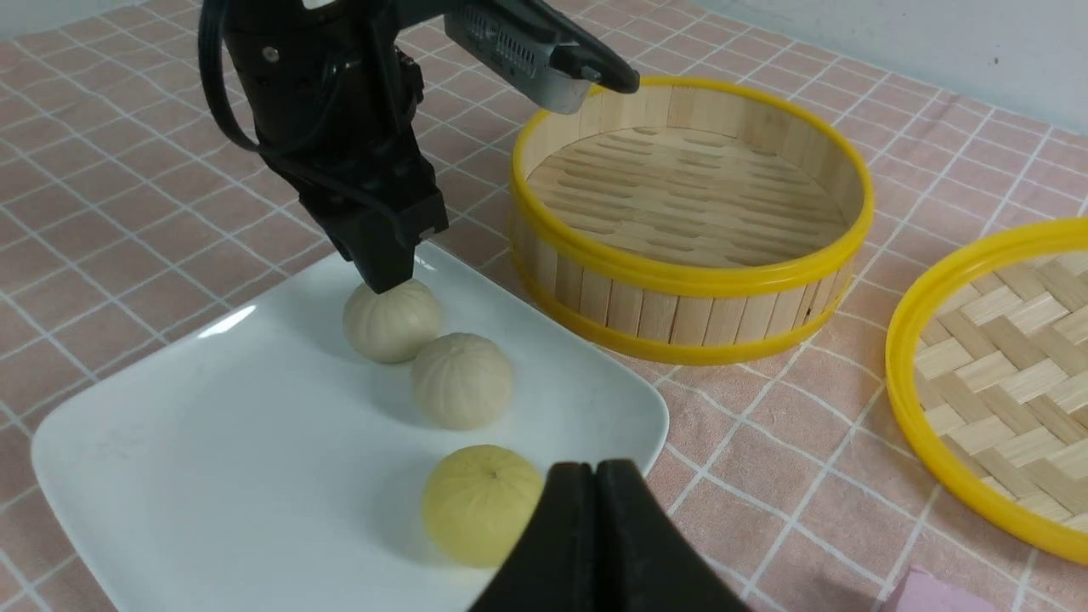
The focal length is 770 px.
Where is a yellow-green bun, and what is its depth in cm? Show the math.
Location: (481, 502)
Edges: (447, 556), (506, 448)
Span in pixels = √((506 - 447)² + (556 - 448)²) = 123 px
Real span ≈ 5.3 cm
Depth = focal length · real span / span in pixels = 770 · 5.3 / 123 = 33.2 cm
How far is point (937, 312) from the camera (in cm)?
46.8
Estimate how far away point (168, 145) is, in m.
0.60
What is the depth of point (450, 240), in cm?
52.2
